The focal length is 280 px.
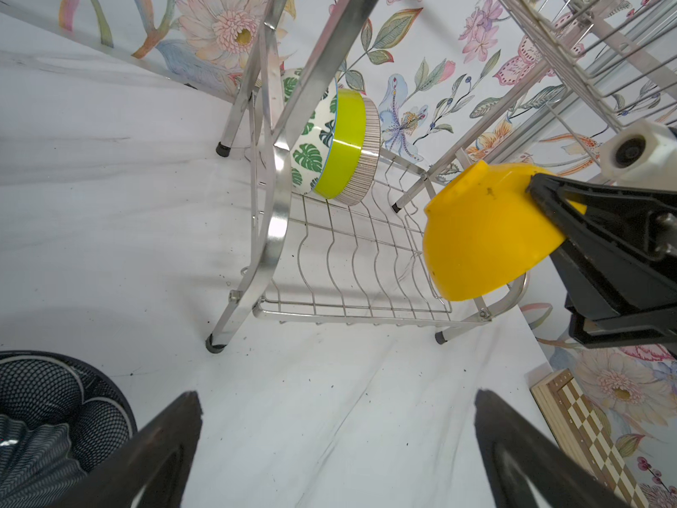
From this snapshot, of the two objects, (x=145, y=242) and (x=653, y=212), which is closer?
(x=653, y=212)

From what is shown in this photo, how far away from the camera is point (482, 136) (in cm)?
69.6

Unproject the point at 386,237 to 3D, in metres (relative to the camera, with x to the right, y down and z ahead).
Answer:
(0.080, -0.026, 0.473)

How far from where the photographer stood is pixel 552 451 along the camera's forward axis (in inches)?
2.69

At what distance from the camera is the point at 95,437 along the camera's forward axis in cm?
15.8

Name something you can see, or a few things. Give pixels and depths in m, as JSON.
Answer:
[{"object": "orange-yellow bowl", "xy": [481, 237], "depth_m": 0.182}]

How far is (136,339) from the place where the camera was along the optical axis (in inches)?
8.59

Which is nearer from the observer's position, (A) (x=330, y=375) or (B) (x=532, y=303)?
(A) (x=330, y=375)

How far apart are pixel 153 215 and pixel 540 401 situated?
60.4 cm

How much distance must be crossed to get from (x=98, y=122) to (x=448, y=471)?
50.4cm

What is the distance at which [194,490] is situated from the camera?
0.643 ft

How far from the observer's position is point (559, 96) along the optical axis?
0.63 metres

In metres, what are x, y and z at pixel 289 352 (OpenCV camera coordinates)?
(-0.048, 0.089, 0.281)

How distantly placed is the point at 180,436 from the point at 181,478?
0.01 metres

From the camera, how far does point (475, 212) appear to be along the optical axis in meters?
0.19

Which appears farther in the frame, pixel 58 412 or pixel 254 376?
pixel 254 376

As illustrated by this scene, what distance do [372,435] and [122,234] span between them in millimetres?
292

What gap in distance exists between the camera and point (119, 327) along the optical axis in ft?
0.71
